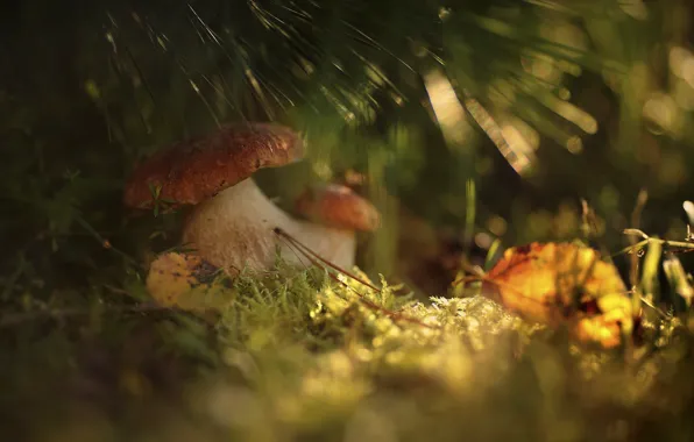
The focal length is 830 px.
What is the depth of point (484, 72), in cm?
31.8
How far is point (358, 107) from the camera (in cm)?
32.6
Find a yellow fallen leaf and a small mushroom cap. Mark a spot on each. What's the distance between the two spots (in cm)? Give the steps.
Yellow fallen leaf: pixel (564, 290), depth ≈ 32.0 cm
Small mushroom cap: pixel (212, 163), depth ≈ 35.5 cm
Offset in the image plane ≈ 15.0 cm
Depth offset = 35.5 − 32.0 = 3.5 cm
Straight-line distance = √(offset in the image plane² + depth offset²) = √(15.0² + 3.5²) = 15.4 cm
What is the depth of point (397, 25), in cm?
29.8
